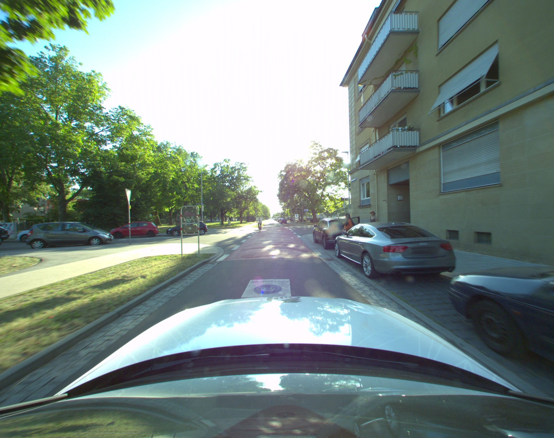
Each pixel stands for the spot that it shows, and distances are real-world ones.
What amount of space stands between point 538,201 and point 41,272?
14.4 meters

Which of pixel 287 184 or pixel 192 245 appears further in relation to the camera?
pixel 287 184

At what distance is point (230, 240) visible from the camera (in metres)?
15.1

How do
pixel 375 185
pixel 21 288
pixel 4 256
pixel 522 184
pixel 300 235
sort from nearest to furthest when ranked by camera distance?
pixel 21 288
pixel 522 184
pixel 4 256
pixel 375 185
pixel 300 235

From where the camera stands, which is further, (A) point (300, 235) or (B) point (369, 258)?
(A) point (300, 235)

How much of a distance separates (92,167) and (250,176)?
27.5 m

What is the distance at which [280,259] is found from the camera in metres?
7.98

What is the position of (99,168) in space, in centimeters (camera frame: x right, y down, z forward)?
(-2041, -542, 2331)

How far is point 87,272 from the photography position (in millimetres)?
6134

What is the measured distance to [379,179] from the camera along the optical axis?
559 inches

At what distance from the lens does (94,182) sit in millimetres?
22206

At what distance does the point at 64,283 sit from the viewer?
17.2ft

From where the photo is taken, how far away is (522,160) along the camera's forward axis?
6.11 metres

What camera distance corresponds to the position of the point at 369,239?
5.20 m

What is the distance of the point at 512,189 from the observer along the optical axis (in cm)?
638

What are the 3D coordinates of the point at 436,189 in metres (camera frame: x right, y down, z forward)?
(6.96, -1.27, 9.28)

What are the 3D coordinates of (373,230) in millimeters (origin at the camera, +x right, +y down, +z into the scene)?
(2458, 329, 5477)

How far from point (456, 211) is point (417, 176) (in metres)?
2.84

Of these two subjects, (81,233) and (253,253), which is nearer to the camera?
(253,253)

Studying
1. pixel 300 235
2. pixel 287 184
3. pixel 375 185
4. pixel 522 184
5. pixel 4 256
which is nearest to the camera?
pixel 522 184

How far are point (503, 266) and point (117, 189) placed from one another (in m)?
31.5

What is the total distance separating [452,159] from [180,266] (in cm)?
1142

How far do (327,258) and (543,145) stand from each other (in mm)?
6849
